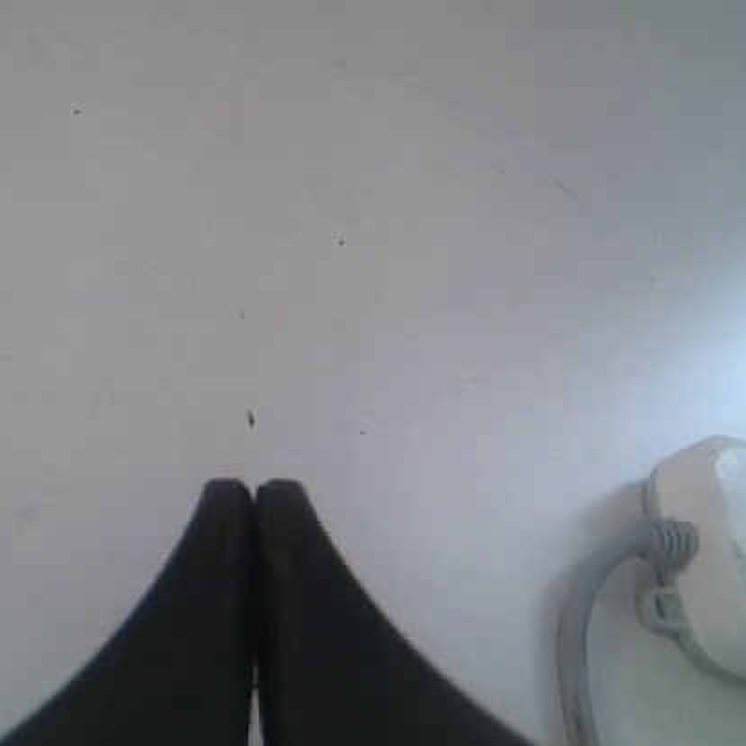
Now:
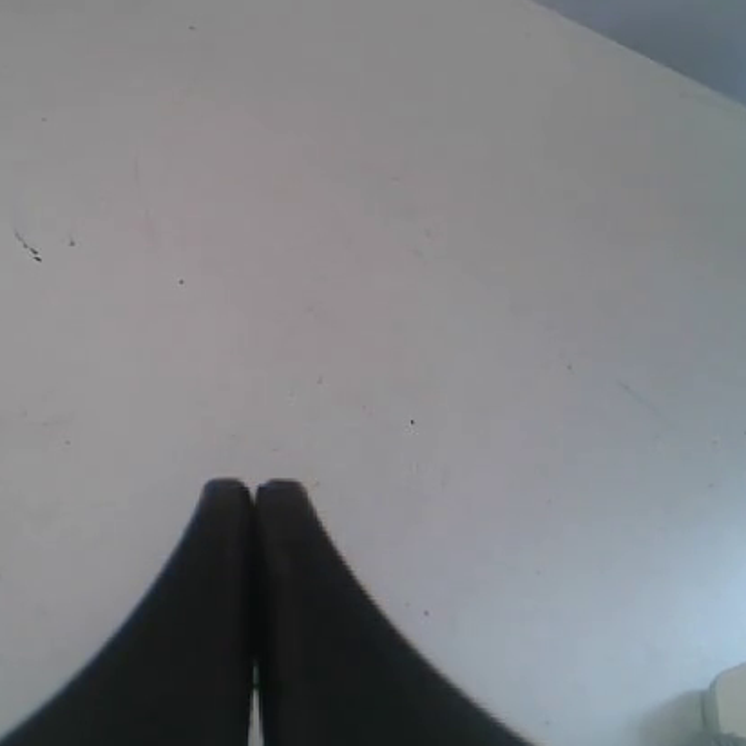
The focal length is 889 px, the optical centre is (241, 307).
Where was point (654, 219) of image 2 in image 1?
[588, 12]
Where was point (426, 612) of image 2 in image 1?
[361, 433]
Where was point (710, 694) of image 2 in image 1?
[651, 482]
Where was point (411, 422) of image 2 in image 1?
[339, 244]
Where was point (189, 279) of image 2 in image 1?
[84, 109]
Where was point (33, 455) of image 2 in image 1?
out of view
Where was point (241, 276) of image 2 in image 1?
[144, 102]
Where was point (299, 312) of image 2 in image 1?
[211, 137]
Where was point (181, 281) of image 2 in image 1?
[76, 112]
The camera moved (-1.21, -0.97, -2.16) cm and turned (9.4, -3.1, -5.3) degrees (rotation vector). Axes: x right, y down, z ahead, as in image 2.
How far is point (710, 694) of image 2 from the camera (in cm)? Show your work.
Match in image 1: (651, 482)
Lens distortion: small
With the camera's turn undone = (651, 482) rotated by (-9.4, 3.1, 5.3) degrees = (708, 691)
Shift in y = 691 - 694 = -3 px, too small to triangulate
Depth by eye ≈ 28.9 cm
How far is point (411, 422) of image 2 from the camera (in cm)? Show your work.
Match in image 1: (339, 244)
Lens distortion: small
With the camera's turn undone = (339, 244) rotated by (-9.4, 3.1, 5.3) degrees = (387, 402)
Shift in x = 387 - 411 = -24 px
Pixels from centre = 387 - 241 = 146 px
Depth = (focal length × move right - pixels from centre × move ahead) / shift = (889 × (-1.21) - 146 × (-2.16)) / (-24) = (-1075.69 - (-315.36)) / (-24) = -760.33 / (-24) = 31.7 cm
